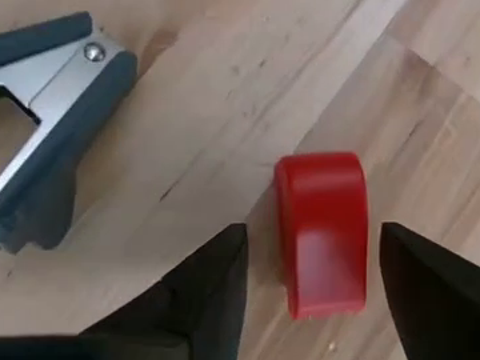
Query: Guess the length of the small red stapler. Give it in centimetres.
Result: 3.8 cm
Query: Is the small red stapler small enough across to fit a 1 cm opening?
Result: No
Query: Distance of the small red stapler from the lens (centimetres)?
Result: 9.6 cm
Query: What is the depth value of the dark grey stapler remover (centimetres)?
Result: 9.8 cm
